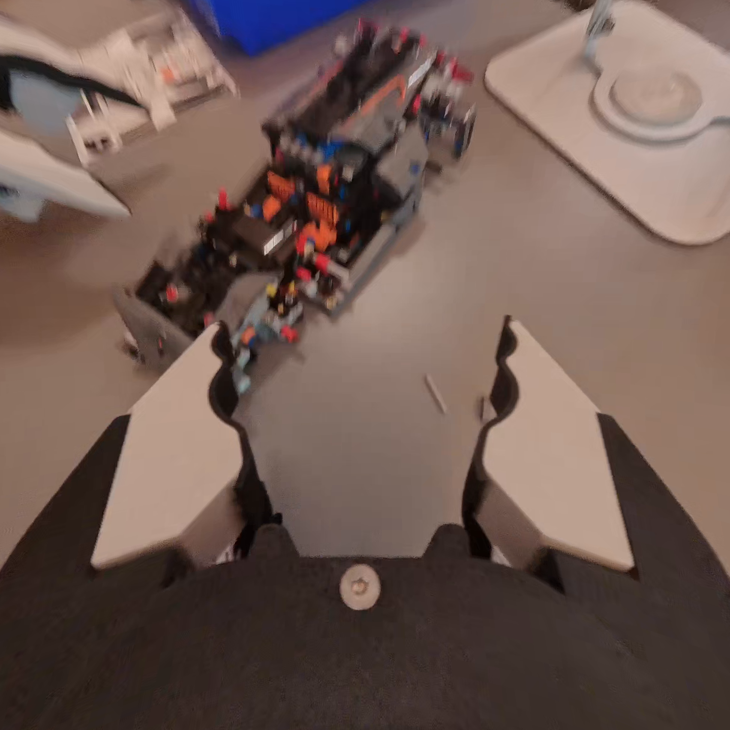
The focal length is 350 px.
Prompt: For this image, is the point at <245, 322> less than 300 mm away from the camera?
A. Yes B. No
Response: A

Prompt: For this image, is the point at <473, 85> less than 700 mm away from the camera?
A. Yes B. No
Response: A

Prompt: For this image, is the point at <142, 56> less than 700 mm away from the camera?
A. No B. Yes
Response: B

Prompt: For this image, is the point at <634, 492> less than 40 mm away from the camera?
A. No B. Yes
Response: A

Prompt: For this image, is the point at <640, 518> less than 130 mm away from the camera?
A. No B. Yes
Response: B

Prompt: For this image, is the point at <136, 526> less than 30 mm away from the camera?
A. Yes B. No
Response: B

